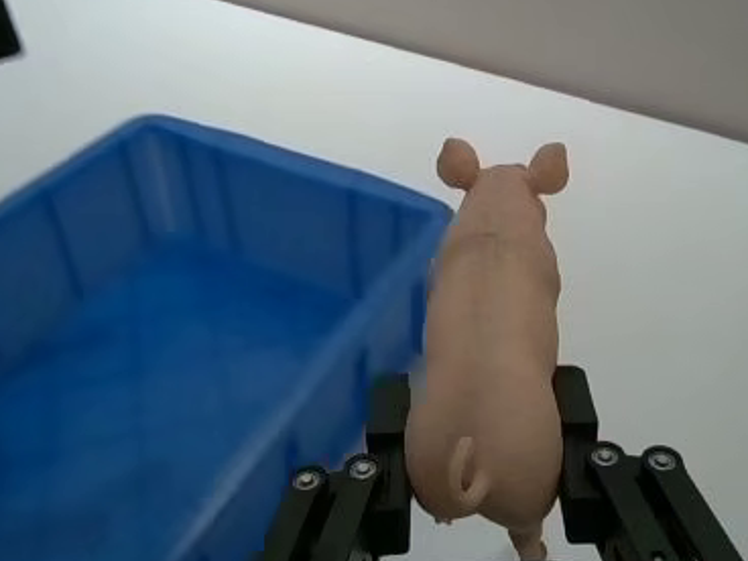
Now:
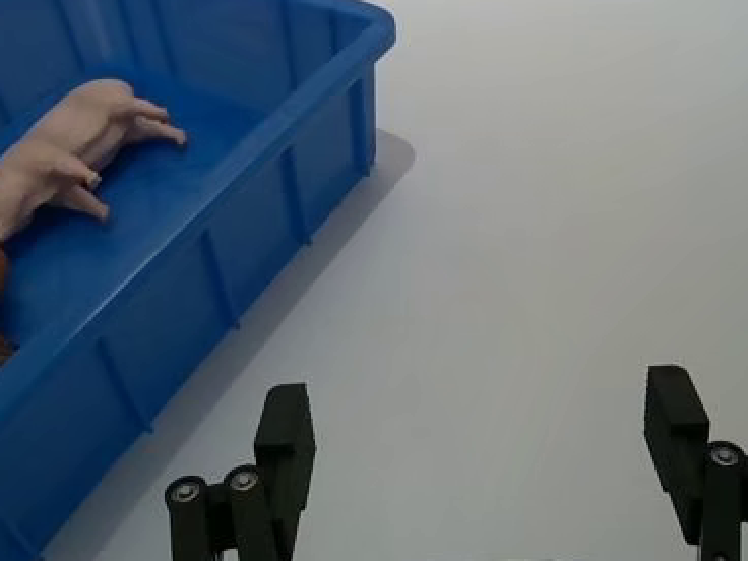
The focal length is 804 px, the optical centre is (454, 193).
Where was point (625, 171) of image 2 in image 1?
[668, 348]
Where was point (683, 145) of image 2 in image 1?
[721, 320]
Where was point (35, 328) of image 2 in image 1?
[113, 517]
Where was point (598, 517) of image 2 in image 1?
out of view
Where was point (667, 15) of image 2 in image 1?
[694, 185]
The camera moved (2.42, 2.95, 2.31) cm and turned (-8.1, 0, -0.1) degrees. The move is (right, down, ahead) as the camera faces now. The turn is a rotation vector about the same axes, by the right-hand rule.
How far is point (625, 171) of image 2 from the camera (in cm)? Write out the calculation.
Same point in image 1: (668, 348)
Lens distortion: small
Without the rotation = (668, 348) rotated by (8.1, 0, 0.1) degrees = (664, 233)
Parallax in y = 233 - 171 = 62 px
Pixels from centre = 233 - 193 = 40 px
Depth = (focal length × move down - pixels from centre × move ahead) / parallax = (804 × 2.95 - 40 × 2.31) / 62 = (2371.8 - 92.4) / 62 = 2279.4 / 62 = 36.8 cm
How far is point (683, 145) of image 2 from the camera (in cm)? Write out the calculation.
Same point in image 1: (721, 320)
Lens distortion: small
Without the rotation = (721, 320) rotated by (8.1, 0, 0.1) degrees = (718, 206)
Parallax in y = 206 - 145 = 61 px
Pixels from centre = 206 - 193 = 13 px
Depth = (focal length × move down - pixels from centre × move ahead) / parallax = (804 × 2.95 - 13 × 2.31) / 61 = (2371.8 - 30.03) / 61 = 2341.77 / 61 = 38.4 cm
